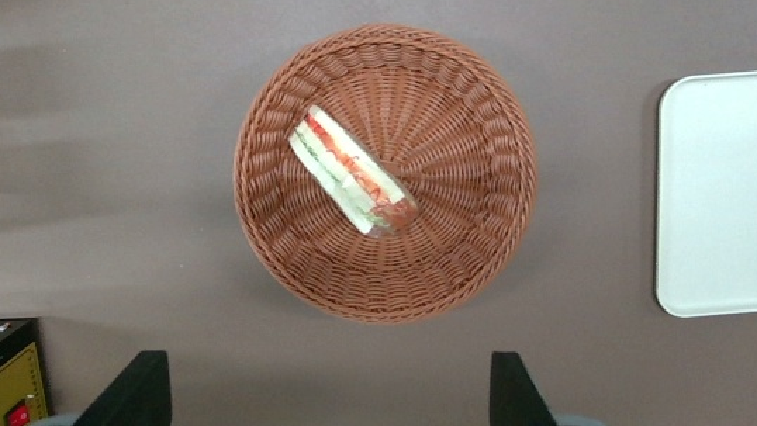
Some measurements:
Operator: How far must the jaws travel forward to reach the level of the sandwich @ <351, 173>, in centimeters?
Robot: 32.9 cm.
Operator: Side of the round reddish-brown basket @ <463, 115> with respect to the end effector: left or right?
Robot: Right.
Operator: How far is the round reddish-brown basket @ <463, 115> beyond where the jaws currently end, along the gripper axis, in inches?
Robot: 16.1 in.
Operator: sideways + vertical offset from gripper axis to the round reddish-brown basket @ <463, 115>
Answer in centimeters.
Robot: 10.5 cm right, 5.7 cm up.
